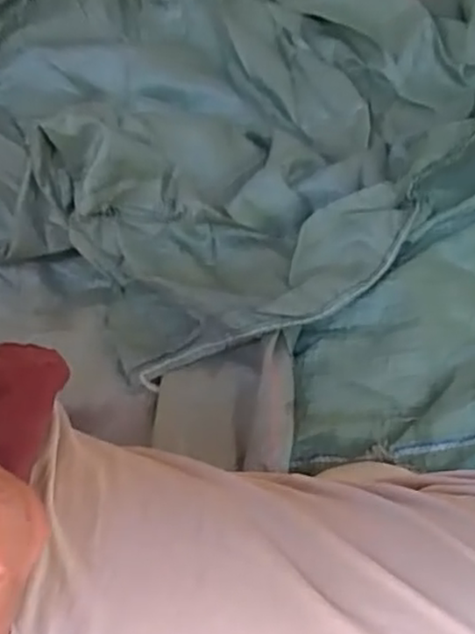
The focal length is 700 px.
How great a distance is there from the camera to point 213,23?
0.99m

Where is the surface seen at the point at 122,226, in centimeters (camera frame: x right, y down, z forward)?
(-12.1, -9.5, 79.3)

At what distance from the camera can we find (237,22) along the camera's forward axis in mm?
949

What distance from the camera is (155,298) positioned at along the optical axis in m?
0.79

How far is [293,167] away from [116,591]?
0.63 m

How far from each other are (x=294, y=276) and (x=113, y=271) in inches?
8.08

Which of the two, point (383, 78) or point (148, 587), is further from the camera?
point (383, 78)

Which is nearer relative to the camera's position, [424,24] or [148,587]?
[148,587]

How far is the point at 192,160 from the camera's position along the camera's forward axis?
0.83 m

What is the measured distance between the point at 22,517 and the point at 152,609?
0.07 m

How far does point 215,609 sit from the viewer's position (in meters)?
0.24

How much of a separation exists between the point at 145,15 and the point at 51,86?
0.561ft

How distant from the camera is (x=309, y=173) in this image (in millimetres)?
815

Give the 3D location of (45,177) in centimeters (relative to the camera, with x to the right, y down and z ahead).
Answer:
(-19.5, -14.0, 77.1)

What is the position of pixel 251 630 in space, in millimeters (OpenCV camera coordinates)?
(5, 111, 238)

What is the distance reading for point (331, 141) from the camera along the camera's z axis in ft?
2.95

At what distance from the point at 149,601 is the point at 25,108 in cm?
84.1

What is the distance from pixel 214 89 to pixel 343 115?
0.575 ft

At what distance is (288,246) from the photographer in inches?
32.57

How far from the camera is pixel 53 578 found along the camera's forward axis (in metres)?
0.26
